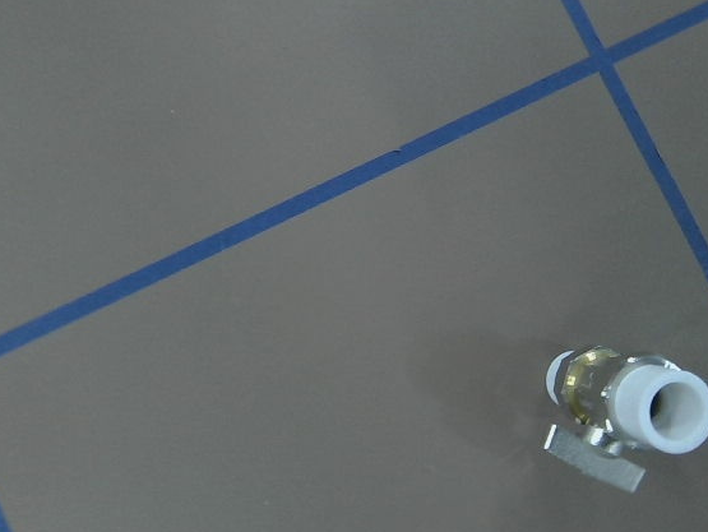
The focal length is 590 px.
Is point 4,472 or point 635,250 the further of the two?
point 635,250

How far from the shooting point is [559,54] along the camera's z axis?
0.344 metres

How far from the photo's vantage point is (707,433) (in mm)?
230

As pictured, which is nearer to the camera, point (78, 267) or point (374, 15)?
point (78, 267)

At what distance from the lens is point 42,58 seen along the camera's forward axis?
12.83 inches

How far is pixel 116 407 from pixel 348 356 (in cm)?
12.4

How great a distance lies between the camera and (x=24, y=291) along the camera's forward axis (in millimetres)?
316

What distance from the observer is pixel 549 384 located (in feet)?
1.065

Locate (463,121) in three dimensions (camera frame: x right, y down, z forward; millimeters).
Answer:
(63, -82, 337)

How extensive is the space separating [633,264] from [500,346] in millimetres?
92

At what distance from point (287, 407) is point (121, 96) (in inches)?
7.52

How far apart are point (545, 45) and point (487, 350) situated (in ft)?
0.592

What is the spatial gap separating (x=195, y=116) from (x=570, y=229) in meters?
0.219

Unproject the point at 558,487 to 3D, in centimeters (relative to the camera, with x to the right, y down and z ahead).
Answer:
(11.4, 12.4, 32.4)

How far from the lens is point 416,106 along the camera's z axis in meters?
0.336

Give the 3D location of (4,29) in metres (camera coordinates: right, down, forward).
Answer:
(-0.188, -0.127, 0.326)

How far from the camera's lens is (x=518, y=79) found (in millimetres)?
341

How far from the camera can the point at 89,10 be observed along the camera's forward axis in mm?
330

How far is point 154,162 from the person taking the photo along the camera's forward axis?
1.066ft

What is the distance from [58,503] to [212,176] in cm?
18.8

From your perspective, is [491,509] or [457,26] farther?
[457,26]
